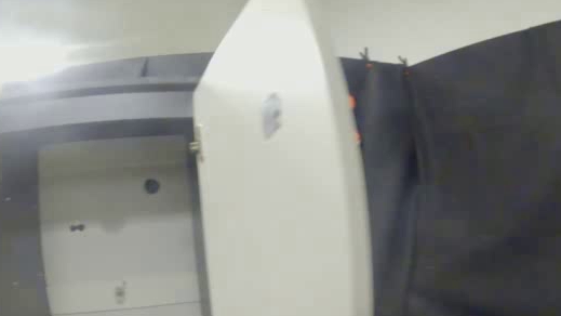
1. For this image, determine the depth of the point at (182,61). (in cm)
114.7
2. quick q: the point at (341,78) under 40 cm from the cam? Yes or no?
yes
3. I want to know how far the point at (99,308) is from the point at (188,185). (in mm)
384
